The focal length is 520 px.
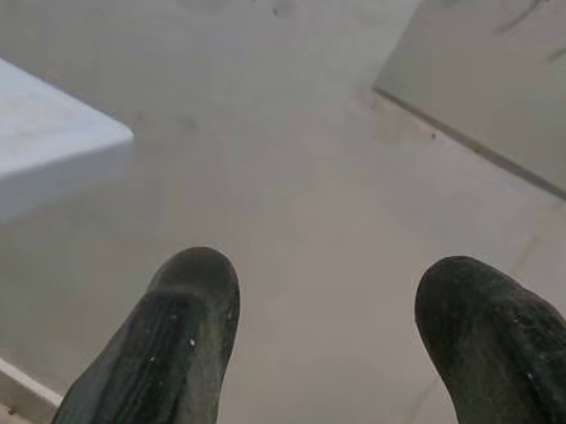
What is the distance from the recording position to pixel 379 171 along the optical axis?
643mm

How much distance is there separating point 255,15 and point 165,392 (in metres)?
0.63

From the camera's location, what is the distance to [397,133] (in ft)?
2.05

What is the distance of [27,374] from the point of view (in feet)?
2.98

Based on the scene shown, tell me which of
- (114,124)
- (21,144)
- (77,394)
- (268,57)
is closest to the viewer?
(77,394)

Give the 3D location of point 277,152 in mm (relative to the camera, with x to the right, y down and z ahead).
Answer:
(-7, -76, 672)

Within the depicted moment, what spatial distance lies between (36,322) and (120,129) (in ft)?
1.67

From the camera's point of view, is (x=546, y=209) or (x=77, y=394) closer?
(x=77, y=394)

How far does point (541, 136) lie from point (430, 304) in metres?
0.56

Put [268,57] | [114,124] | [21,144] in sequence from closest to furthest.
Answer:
[21,144] < [114,124] < [268,57]

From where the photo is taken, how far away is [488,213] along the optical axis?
2.042 feet

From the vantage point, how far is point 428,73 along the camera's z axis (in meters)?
0.59

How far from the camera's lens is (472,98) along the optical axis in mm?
588

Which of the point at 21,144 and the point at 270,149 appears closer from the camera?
the point at 21,144

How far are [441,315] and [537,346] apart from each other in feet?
0.08

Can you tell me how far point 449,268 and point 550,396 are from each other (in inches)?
1.40

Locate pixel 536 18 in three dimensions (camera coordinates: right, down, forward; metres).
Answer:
(0.266, -0.203, 0.546)

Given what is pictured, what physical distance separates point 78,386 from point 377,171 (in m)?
0.60

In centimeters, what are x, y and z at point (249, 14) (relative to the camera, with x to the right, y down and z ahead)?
(-4.0, -23.7, 63.4)

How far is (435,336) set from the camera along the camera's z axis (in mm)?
93

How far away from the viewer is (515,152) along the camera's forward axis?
0.59m

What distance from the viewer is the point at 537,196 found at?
602mm

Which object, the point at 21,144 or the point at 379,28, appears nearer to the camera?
the point at 21,144
